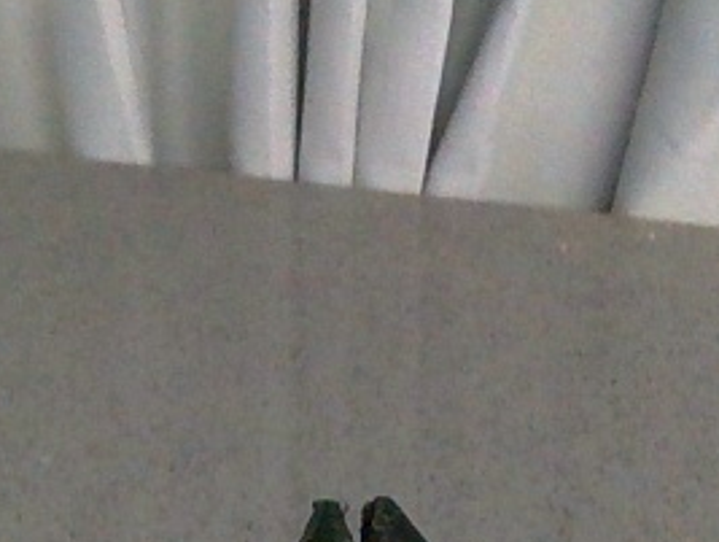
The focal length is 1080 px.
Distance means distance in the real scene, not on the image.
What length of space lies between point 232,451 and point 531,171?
26.4cm

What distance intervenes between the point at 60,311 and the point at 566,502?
256 millimetres

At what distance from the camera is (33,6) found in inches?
24.29

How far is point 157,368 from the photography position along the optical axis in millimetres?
482

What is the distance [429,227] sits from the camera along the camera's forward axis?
23.41 inches

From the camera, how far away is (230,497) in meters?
0.414

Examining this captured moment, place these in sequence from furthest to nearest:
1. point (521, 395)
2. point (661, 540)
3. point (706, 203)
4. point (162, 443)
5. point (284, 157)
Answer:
point (284, 157) → point (706, 203) → point (521, 395) → point (162, 443) → point (661, 540)

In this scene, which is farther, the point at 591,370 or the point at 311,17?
the point at 311,17

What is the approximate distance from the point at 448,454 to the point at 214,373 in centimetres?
11.3

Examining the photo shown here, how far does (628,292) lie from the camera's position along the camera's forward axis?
543 millimetres

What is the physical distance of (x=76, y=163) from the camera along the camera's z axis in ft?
2.139

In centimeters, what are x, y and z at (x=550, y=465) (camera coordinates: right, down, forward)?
(7.6, 7.8, 43.5)

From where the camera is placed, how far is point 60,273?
546 mm

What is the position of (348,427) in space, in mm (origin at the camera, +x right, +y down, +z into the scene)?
(-5, 66, 453)

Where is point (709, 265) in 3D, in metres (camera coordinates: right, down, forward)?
(0.179, -0.002, 0.567)

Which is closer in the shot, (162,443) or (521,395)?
(162,443)

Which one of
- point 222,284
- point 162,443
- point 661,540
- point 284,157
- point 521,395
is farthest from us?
point 284,157

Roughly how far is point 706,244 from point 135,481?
333 millimetres

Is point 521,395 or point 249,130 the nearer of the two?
point 521,395

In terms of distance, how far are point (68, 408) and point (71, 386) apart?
0.050 ft

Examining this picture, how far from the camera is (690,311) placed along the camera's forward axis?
1.740ft

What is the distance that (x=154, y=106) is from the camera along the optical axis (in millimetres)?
638

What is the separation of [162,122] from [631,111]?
0.270 metres
